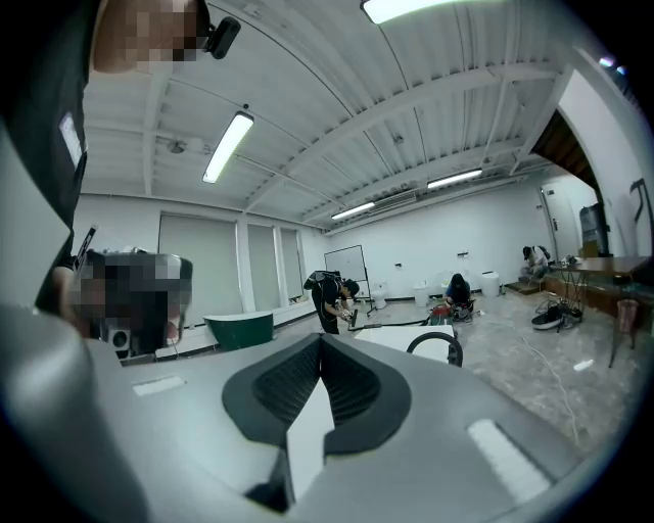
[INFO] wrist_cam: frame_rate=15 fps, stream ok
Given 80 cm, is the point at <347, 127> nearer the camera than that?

no

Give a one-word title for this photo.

Workspace

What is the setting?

A large white-walled indoor room

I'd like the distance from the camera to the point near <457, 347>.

It's about 39 cm away.

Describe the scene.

A fisheye view shows a large room with white walls, a white beamed ceiling and long bright lights. Several people are spread around the room, some bending or crouching, and a dark green tub sits near the windows. Grey and black gripper parts fill the foreground.

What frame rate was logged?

The logged frame rate was 15 fps.

